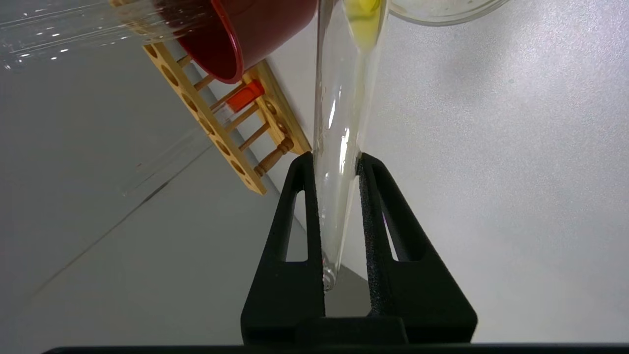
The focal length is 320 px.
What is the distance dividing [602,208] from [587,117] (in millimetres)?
63

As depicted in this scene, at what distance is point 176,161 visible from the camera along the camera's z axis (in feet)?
1.749

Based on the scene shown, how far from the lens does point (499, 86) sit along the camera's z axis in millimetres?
173

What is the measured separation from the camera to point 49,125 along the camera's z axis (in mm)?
413

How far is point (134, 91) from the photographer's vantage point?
1.523ft

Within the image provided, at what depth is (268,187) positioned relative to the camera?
0.669 metres

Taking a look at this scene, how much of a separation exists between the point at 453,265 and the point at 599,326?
0.127 meters

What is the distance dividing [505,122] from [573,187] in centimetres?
5.4

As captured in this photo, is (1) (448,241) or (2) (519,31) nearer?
(2) (519,31)

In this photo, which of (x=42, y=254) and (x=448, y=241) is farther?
(x=42, y=254)

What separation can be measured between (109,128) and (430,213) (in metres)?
0.449

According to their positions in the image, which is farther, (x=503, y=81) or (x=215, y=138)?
(x=215, y=138)

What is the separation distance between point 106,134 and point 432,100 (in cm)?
45.2

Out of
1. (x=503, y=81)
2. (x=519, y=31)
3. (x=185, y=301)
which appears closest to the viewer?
(x=519, y=31)

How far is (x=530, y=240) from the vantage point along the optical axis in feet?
0.784

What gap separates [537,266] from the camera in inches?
10.00

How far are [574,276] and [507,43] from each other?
0.619 feet

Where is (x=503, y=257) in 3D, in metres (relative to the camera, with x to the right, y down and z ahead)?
(0.170, 0.073, 0.278)

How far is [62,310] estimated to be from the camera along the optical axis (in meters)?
0.479

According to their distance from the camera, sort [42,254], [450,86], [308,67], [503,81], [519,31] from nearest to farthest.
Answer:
[519,31]
[503,81]
[450,86]
[308,67]
[42,254]

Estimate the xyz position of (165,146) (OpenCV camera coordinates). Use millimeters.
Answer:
(-238, -45, 516)

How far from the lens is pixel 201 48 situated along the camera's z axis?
0.681 feet

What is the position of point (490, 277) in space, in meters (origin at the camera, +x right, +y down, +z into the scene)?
(0.181, 0.104, 0.318)
